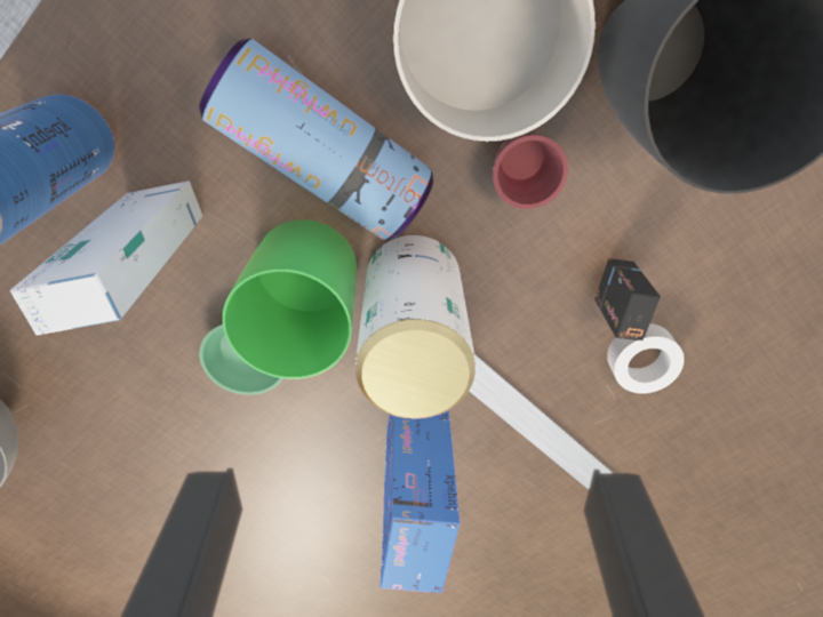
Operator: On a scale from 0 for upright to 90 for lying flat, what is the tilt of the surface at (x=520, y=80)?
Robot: About 90 degrees.
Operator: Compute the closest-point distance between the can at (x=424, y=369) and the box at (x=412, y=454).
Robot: About 5 centimetres.
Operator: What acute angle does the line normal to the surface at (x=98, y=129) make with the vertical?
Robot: About 90 degrees.
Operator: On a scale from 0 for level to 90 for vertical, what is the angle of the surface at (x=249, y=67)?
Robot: About 43 degrees.
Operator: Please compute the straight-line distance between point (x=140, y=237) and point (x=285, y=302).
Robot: About 13 centimetres.
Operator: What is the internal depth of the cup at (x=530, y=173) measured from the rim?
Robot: About 3 centimetres.
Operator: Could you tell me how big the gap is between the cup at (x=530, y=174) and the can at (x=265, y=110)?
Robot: About 4 centimetres.
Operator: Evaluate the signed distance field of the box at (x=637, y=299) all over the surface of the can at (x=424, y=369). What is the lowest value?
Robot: About 10 centimetres.
